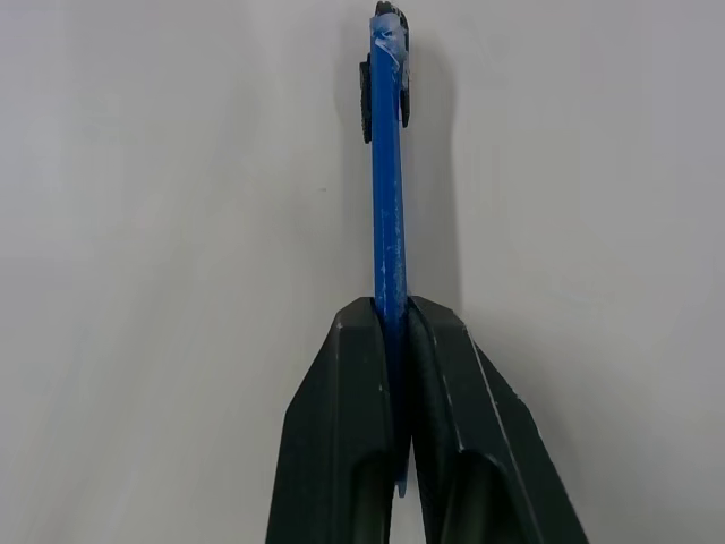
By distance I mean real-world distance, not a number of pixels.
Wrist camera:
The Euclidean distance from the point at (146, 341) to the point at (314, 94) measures 79 millimetres.
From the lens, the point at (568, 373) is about 95 millimetres away.
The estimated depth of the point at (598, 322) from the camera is 98 millimetres.
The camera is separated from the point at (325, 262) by 109 millimetres.
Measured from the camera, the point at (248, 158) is 121 millimetres away.
